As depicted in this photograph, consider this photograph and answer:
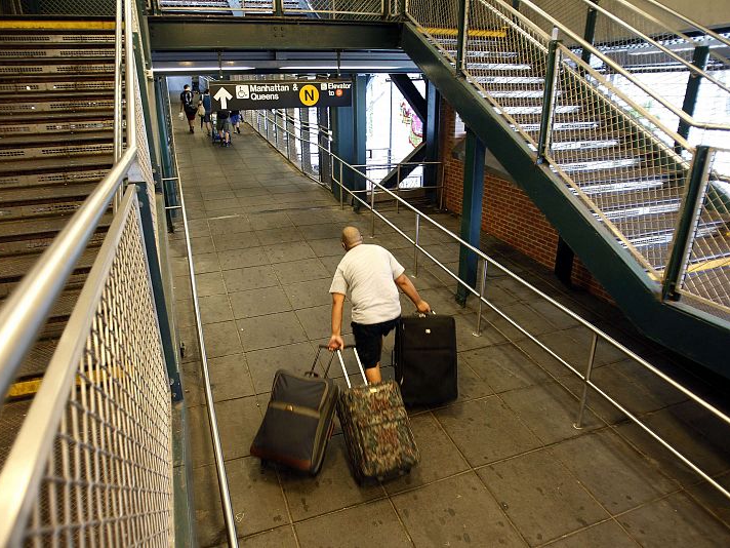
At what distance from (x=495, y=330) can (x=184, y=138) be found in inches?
686

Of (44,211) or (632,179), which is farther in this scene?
(632,179)

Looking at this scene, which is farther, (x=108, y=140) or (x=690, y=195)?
(x=108, y=140)

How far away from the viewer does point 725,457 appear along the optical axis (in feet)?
13.6

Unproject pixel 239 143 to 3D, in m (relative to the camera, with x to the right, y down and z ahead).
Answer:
(-4.62, -4.80, 18.70)

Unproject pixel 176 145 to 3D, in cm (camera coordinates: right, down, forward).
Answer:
(-676, -462, 1821)

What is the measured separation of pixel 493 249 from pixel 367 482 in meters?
6.08

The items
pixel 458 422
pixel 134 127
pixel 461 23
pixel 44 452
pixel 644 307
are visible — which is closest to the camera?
pixel 44 452

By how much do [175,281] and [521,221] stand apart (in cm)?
567

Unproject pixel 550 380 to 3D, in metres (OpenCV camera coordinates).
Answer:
(1.79, 1.03, 5.03)

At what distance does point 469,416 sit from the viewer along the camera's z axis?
4.50 metres

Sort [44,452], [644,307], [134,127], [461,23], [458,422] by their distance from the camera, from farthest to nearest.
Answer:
[461,23] → [458,422] → [644,307] → [134,127] → [44,452]

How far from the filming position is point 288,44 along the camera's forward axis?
286 inches

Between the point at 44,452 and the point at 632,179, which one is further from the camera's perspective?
the point at 632,179

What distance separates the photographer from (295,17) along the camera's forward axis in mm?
7420

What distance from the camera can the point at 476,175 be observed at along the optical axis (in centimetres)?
623

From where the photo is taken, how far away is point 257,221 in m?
9.63

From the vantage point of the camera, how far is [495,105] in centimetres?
541

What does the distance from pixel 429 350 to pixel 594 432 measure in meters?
1.54

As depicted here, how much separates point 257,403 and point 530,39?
4.28 metres

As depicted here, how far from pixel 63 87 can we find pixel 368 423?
14.9 ft

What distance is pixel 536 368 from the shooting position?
5.22 metres

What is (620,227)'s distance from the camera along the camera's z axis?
4309 millimetres
